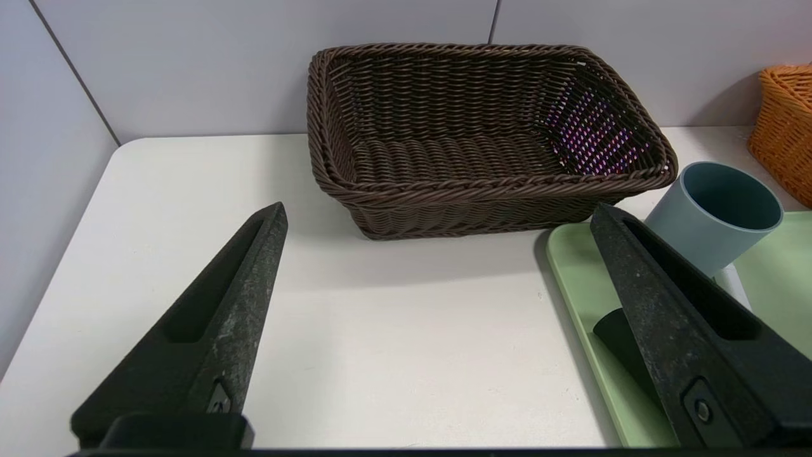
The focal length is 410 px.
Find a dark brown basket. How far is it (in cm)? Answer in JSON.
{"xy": [482, 134], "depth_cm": 47.3}
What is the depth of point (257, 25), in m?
0.376
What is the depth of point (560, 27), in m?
0.412
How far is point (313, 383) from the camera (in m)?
0.298
